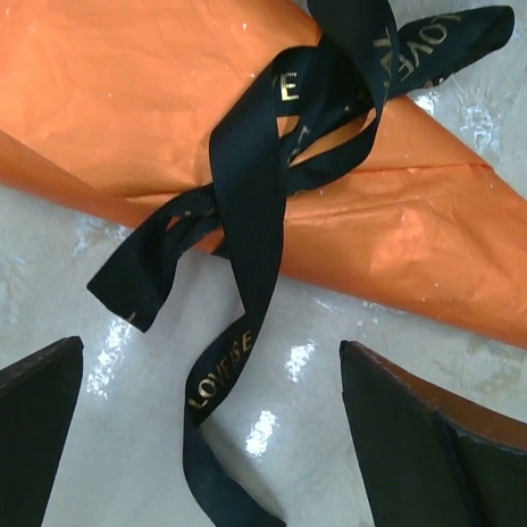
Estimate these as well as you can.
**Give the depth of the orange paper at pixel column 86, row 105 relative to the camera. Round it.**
6 inches

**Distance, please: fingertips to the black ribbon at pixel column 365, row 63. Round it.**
4 inches

